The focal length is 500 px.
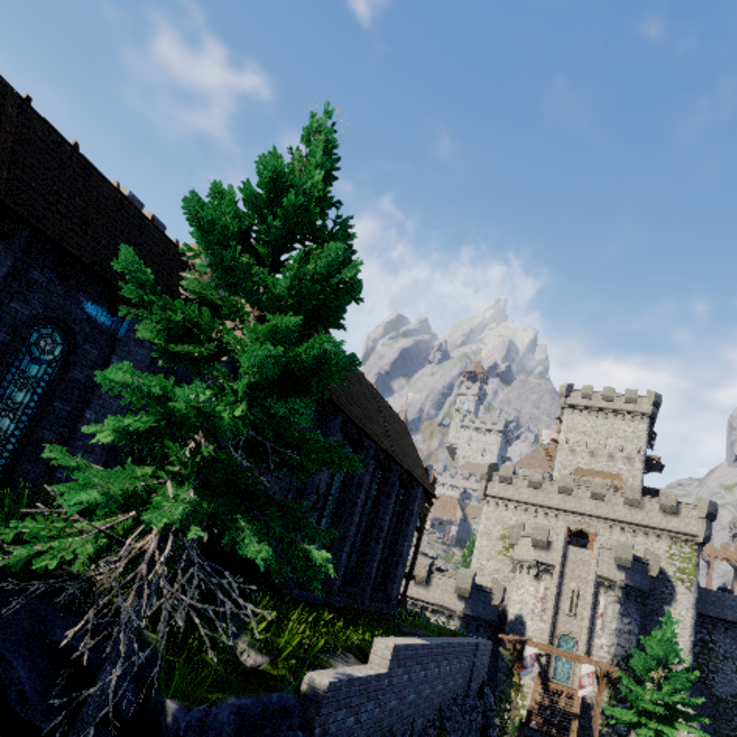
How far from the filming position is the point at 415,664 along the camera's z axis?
12477 millimetres

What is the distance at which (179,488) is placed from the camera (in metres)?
5.80

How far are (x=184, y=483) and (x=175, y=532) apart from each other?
0.90 m

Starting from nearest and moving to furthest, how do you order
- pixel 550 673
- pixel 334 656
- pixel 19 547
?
pixel 19 547
pixel 334 656
pixel 550 673

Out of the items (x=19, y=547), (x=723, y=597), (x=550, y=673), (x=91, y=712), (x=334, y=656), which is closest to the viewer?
(x=19, y=547)

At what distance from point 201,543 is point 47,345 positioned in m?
5.67

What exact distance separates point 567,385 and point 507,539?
24.7 meters

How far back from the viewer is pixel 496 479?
52165 millimetres

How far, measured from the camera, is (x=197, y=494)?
18.4ft

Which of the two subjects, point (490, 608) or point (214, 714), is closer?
point (214, 714)

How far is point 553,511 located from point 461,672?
3487cm

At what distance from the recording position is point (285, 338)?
5817 millimetres

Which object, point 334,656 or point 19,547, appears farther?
point 334,656

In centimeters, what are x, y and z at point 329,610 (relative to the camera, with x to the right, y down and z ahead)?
(-128, 801, 1581)

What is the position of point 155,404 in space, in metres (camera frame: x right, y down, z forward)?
(-2.52, 0.45, 5.94)

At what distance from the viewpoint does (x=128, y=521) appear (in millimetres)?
5960

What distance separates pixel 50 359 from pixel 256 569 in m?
7.41

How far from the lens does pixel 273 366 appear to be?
555 cm

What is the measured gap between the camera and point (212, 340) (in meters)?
7.19

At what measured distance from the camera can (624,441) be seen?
195 ft

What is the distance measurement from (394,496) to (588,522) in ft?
113

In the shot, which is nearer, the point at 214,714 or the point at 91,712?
the point at 91,712

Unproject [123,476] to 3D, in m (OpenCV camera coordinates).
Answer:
(-2.53, 1.14, 5.16)
